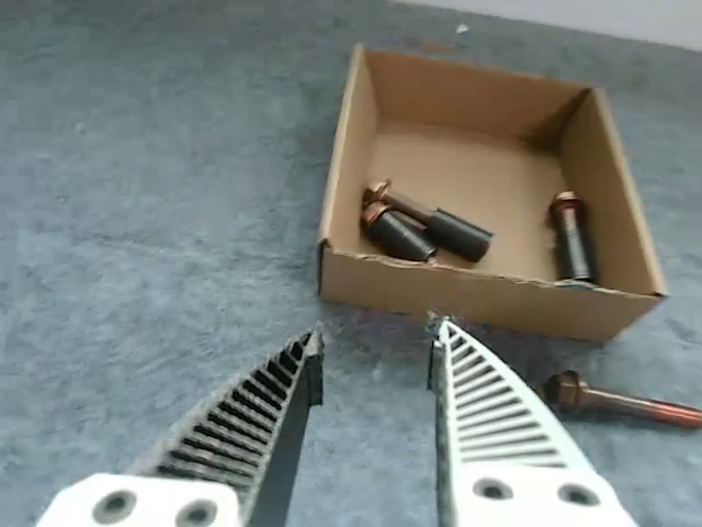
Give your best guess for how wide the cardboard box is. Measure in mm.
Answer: 153 mm
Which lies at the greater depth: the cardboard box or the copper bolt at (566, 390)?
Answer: the cardboard box
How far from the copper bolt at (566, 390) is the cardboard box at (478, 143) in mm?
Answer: 173 mm
